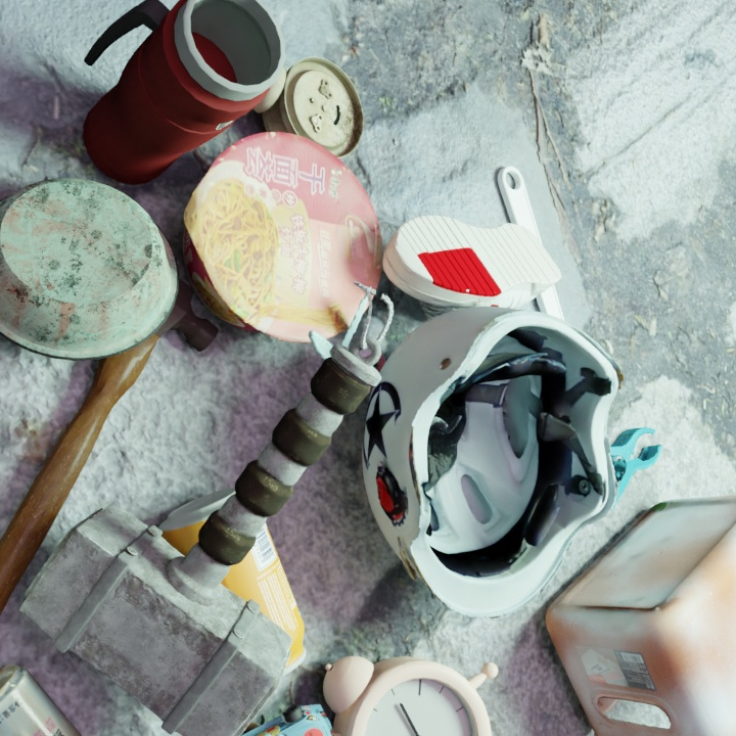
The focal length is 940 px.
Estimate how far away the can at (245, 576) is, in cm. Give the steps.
Opposite edges: (169, 512), (303, 660)
Actual span ≈ 15.7 cm
Apparent span = √((303 - 169)² + (660 - 512)²) = 200 px
Depth = focal length × actual span / apparent span = 940 × 15.7 / 200 = 73.8 cm
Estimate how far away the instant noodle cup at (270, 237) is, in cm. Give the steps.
Opposite edges: (282, 131), (282, 340)
Actual span ≈ 17.9 cm
Apparent span = 340 - 131 = 209 px
Depth = focal length × actual span / apparent span = 940 × 17.9 / 209 = 80.5 cm
